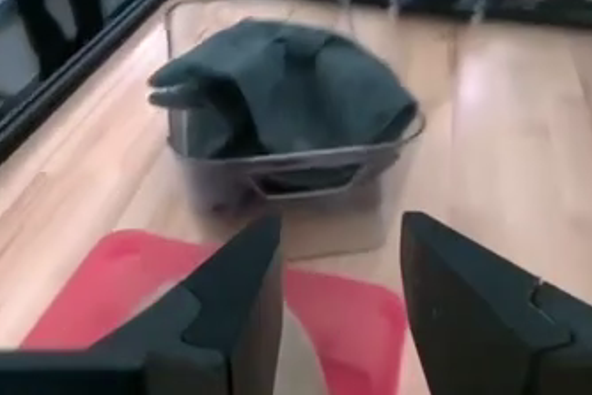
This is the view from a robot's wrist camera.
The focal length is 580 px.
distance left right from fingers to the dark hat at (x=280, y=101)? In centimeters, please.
left 1.9 cm
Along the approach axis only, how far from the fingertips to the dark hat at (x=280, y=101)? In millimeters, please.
approximately 303 mm
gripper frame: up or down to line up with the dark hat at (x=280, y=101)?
down
